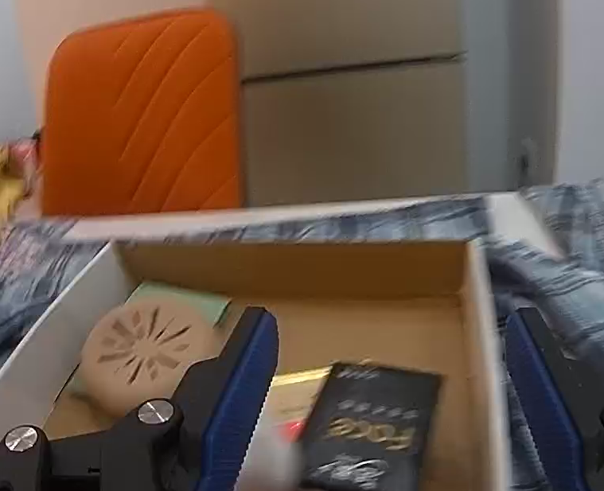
Operator: What distance is the black pack near (368, 438) from the camera at?
Robot: 6.4 in
Operator: Would the beige round vented case near (148, 344) be more than 20 in from the camera in this shot?
Robot: no
Operator: Find the distance between the point at (374, 356) and the camera.
Robot: 10.0 in
Operator: Straight-line distance, the black pack near (368, 438) to the beige round vented case near (148, 344)?
Robot: 5.7 in
Operator: Order the point at (215, 100) and the point at (56, 133) by distance to the camera: which is closest?
Robot: the point at (215, 100)
Operator: Q: distance between the point at (87, 410) and the point at (374, 356)?
Robot: 6.5 in
Operator: From the point at (465, 286), how far is the point at (89, 82)?
Robot: 19.3 in
Operator: In this picture, how far from the camera is the point at (465, 286)?
Robot: 10.4 in
